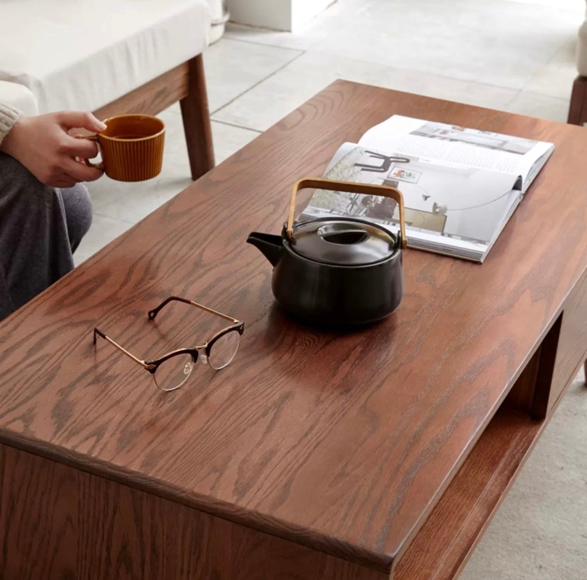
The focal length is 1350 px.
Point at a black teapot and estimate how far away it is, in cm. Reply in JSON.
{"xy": [337, 262], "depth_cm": 162.7}
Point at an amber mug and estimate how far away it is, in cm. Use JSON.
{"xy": [131, 147], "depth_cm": 186.7}
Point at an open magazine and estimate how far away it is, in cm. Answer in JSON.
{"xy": [435, 182], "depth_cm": 194.9}
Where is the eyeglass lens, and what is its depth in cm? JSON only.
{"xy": [174, 372], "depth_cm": 159.0}
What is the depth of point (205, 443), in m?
1.492
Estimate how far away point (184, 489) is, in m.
1.439
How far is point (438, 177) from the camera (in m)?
1.957
